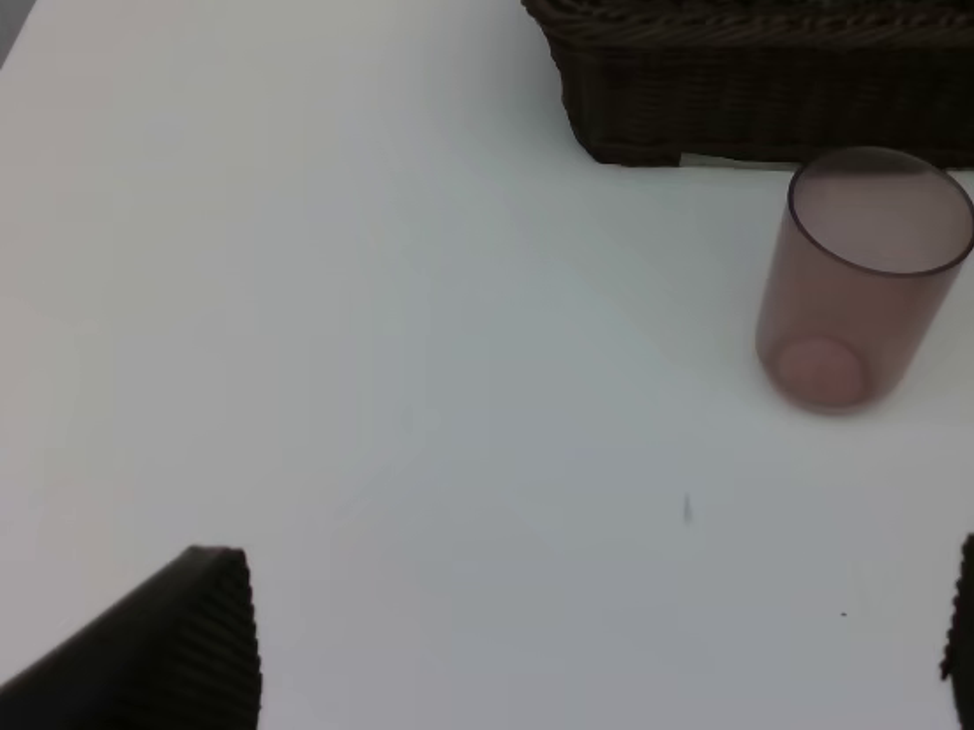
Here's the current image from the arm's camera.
Which way should the dark brown basket @ (724, 20) slide to get farther from the centre of the photo, left or right?
Answer: Right.
If the dark brown basket @ (724, 20) were knocked straight sideways toward the closer of the photo's left and right edges, which edge would it head for, right or left?
Answer: Right.
Moving the mauve cup @ (879, 228) which way, right or left, would make it more off-centre in the picture?
Answer: Right.
